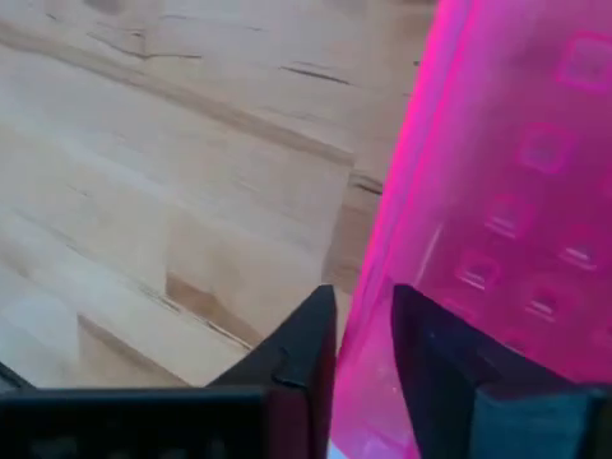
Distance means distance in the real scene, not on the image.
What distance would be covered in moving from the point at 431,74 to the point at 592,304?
65mm

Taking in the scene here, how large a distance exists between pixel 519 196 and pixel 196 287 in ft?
0.392

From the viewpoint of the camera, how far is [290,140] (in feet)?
0.391

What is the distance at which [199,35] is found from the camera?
12.1 cm

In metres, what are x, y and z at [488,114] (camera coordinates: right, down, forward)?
(0.040, -0.025, 0.088)

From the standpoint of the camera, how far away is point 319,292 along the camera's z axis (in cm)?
9.8

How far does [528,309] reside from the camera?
9.7cm

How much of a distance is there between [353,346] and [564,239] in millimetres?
67

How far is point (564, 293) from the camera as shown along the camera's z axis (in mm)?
93

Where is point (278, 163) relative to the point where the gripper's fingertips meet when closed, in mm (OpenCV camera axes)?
(-25, -38, 16)

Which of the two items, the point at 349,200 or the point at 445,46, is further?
the point at 349,200

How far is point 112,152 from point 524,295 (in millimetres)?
146

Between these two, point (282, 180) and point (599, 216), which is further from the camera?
point (282, 180)

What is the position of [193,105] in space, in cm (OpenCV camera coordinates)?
(-3.5, -3.9, 13.2)

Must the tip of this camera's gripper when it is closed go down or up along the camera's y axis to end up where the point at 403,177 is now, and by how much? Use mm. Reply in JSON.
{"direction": "up", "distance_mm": 32}

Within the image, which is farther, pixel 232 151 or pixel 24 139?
pixel 24 139

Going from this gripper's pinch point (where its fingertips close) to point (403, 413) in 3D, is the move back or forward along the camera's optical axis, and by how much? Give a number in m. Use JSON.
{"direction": "forward", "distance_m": 0.018}

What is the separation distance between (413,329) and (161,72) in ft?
0.359

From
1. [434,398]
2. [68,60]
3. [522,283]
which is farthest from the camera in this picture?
[68,60]

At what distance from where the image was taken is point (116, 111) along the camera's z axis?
14.9 centimetres

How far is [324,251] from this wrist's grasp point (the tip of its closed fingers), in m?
0.025

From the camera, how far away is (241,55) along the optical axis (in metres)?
0.117

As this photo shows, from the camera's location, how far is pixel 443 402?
71 millimetres

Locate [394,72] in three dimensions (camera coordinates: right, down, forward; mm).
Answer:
(21, -38, 99)

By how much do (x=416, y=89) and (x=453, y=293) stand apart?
0.052 metres

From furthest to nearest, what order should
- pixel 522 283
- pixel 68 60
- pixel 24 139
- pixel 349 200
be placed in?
pixel 24 139 > pixel 68 60 > pixel 349 200 > pixel 522 283

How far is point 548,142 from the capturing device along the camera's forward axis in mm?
84
